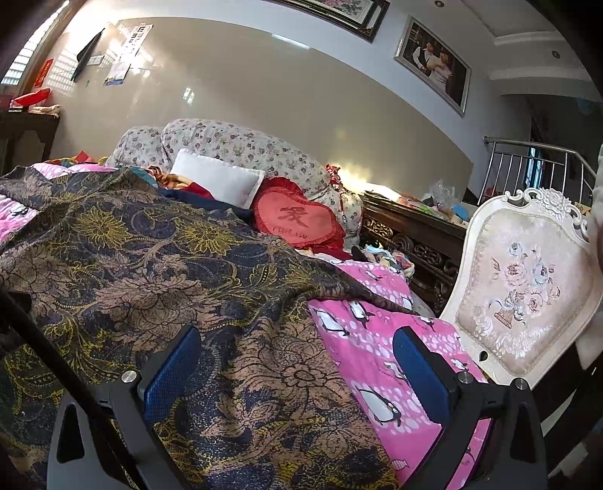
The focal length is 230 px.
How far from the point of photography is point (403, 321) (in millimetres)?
399

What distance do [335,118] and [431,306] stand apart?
1.208m

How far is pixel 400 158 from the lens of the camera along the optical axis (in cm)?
145.7

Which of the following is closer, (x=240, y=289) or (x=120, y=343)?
(x=120, y=343)

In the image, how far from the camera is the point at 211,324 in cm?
20.4

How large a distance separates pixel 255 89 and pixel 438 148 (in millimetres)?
1482

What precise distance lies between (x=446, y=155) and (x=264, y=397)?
84.91 inches

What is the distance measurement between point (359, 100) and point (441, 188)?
80.3cm

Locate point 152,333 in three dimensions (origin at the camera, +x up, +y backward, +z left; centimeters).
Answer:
(-6.4, -16.7, 12.7)

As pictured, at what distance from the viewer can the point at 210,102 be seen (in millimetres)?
1058

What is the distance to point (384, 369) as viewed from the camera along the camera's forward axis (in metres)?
0.246

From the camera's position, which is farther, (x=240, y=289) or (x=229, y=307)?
(x=240, y=289)

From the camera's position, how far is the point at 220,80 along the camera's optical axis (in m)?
1.016

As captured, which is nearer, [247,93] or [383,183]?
[247,93]

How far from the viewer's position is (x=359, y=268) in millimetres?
631

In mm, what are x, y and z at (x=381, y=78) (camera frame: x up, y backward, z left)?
(1306, -1198, -608)

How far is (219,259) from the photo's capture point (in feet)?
1.022

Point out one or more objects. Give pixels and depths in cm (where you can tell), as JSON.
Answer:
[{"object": "dark carved wooden cabinet", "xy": [410, 241], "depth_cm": 102.4}, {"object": "white upholstered chair", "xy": [523, 287]}, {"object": "red heart cushion", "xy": [297, 221], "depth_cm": 90.2}, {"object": "white pillow", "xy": [219, 180], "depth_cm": 83.9}, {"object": "pink blanket", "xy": [381, 346], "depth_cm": 31.9}]
